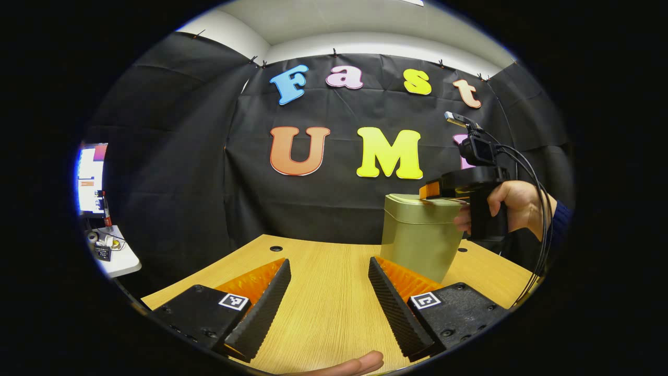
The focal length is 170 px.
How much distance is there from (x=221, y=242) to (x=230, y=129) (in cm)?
68.7

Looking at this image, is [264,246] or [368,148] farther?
[368,148]

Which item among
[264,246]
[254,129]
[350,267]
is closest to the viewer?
[350,267]

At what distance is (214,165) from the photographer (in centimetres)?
66.5

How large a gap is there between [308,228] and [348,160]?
1.366 feet

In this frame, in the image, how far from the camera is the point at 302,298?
29.7 centimetres

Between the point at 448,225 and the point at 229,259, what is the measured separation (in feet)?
1.95

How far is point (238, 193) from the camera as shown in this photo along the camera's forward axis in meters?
0.77

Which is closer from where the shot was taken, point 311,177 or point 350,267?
point 350,267

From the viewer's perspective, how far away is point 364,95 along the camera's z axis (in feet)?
2.57

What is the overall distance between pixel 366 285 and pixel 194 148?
882mm

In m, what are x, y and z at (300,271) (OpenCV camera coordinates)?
(-0.088, 0.257, 0.422)

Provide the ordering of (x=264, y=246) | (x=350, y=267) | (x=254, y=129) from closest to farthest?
(x=350, y=267) < (x=264, y=246) < (x=254, y=129)

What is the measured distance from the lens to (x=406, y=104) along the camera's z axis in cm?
77.6

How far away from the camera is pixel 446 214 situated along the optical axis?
274 millimetres

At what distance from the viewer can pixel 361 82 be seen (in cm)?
78.0

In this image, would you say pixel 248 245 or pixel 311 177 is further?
pixel 311 177

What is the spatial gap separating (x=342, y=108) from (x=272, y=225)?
30.68 inches

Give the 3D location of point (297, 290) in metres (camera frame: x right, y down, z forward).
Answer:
(-0.082, 0.266, 0.328)

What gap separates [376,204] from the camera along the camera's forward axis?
2.516 feet

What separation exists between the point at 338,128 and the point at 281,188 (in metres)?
0.44

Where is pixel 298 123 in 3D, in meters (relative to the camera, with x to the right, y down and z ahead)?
(-0.173, -0.401, 0.785)

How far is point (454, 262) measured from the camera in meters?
0.43
